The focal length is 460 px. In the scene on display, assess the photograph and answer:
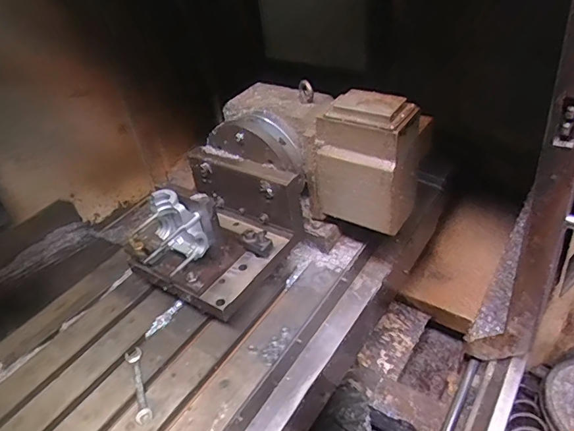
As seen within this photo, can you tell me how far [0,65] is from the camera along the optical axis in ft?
5.430

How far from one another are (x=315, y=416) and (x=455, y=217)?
900mm

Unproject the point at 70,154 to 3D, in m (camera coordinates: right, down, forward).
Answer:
(-0.948, -0.267, 2.001)

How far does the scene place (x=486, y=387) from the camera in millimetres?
996

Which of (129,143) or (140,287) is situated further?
(129,143)

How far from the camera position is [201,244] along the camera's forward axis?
0.934 meters

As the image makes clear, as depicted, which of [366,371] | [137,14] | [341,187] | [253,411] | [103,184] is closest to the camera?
[253,411]

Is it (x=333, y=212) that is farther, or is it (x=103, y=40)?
(x=103, y=40)

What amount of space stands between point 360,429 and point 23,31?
69.75 inches

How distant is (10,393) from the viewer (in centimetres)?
98.0

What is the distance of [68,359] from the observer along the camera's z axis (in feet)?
3.402

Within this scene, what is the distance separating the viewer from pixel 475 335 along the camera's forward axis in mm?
1061

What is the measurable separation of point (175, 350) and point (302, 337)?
28.4 centimetres

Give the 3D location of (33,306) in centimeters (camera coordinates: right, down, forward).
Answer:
(-106.0, 37.9, 191.2)

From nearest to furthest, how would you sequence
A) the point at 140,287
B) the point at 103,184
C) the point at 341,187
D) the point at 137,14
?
the point at 341,187, the point at 140,287, the point at 137,14, the point at 103,184

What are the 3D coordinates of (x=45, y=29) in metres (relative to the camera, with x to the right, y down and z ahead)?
(-0.908, -0.698, 1.712)

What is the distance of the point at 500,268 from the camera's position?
1.222 meters

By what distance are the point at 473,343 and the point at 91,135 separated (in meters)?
1.787

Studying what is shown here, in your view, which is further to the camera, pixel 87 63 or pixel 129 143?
pixel 129 143

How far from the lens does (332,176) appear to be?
3.446ft

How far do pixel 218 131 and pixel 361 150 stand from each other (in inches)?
13.84

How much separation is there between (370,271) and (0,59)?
1.509 m

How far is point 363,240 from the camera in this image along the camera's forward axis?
127.9cm
